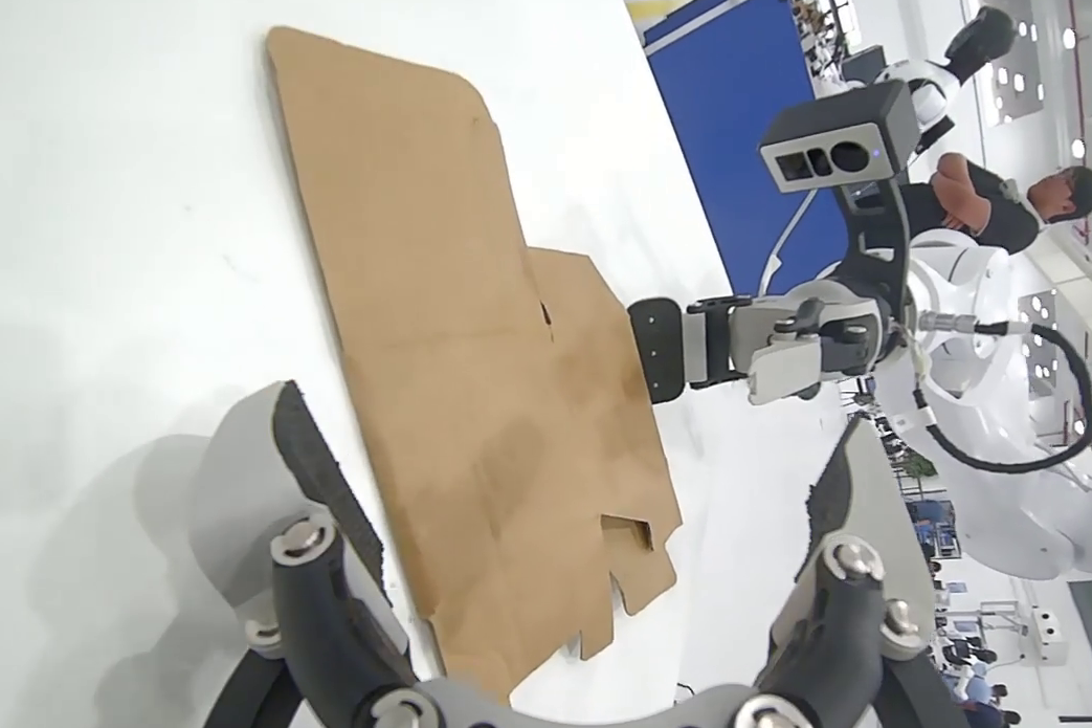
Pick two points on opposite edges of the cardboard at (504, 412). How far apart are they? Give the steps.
Real size ≈ 22.9 cm
Opposite edges: (402, 62), (571, 639)
Apparent size = √((571 − 402)² + (639 − 62)²) = 601 px
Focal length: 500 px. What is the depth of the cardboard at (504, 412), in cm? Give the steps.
Distance = focal length × real size / apparent size = 500 × 22.9 / 601 = 19.1 cm
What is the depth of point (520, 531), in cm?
18.7
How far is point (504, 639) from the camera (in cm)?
17.0
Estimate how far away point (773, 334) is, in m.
0.265
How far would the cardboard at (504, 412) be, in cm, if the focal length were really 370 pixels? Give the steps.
Distance = focal length × real size / apparent size = 370 × 22.9 / 601 = 14.1 cm
